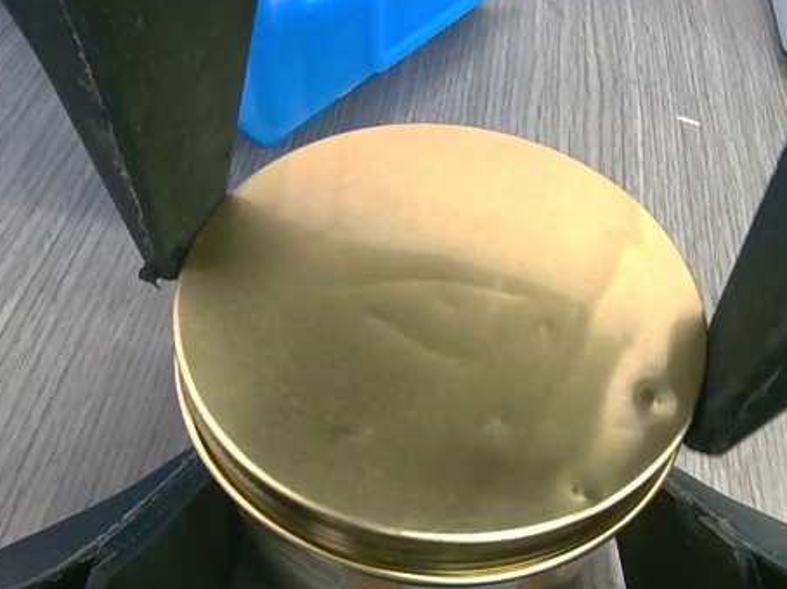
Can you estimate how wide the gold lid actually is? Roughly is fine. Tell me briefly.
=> I'd say 8 cm.
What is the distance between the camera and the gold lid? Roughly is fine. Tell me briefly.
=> The camera is 10 cm from the gold lid.
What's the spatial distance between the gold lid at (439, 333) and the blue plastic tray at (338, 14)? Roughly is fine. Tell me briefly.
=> Around 12 cm, point to point.
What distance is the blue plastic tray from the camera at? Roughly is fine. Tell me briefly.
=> Close to 17 cm.
